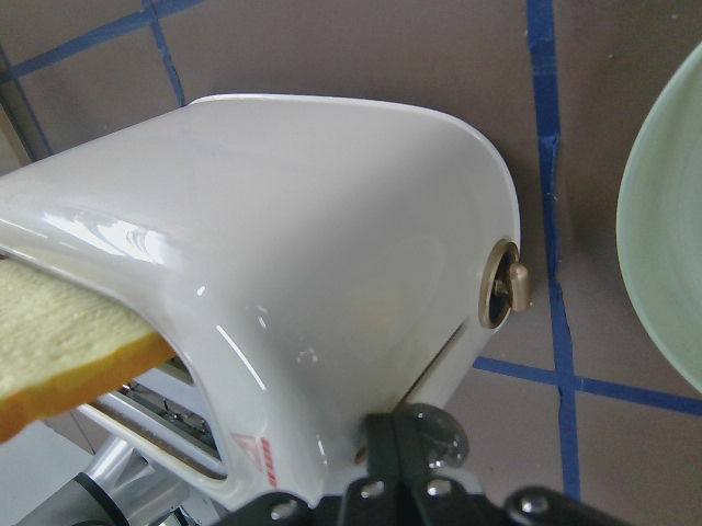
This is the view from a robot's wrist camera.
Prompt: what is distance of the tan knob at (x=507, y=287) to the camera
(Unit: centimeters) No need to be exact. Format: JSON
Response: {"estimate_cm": 22}

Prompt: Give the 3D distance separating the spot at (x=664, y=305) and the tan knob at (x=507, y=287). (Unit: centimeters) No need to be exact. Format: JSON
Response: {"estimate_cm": 6}

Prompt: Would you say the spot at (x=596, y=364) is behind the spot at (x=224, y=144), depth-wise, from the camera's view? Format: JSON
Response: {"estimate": true}

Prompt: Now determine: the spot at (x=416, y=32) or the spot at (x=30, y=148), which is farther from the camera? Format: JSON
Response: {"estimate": "spot at (x=30, y=148)"}

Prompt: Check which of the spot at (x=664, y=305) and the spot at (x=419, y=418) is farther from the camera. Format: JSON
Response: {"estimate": "spot at (x=664, y=305)"}

